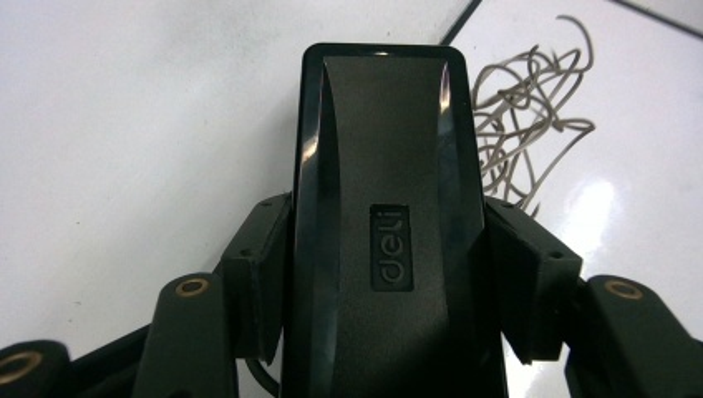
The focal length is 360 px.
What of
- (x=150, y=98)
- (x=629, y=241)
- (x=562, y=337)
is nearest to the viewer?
(x=562, y=337)

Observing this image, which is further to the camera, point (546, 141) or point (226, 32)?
point (226, 32)

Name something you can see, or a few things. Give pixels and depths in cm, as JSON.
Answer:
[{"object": "black eraser block", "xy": [387, 224], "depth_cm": 8.0}, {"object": "scribbles", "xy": [526, 125], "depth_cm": 13.6}]

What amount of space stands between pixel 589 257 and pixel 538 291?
0.231 ft

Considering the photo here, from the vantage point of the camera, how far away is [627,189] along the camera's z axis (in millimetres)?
127

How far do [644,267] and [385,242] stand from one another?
0.323 feet

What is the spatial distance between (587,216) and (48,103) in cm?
20.9

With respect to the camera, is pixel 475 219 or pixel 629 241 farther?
pixel 629 241

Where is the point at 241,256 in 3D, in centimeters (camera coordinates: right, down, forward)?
(-2.0, 1.0, 6.5)

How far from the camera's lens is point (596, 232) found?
12.2cm

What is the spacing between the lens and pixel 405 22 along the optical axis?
0.519 feet

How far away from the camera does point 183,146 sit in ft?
0.448

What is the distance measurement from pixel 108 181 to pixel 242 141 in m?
0.051

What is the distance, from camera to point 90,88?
5.75 inches

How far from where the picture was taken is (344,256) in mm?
77

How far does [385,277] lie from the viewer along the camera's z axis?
7.6 centimetres

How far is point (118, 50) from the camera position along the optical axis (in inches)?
6.01

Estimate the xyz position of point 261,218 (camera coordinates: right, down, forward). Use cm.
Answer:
(-2.1, 0.4, 8.2)
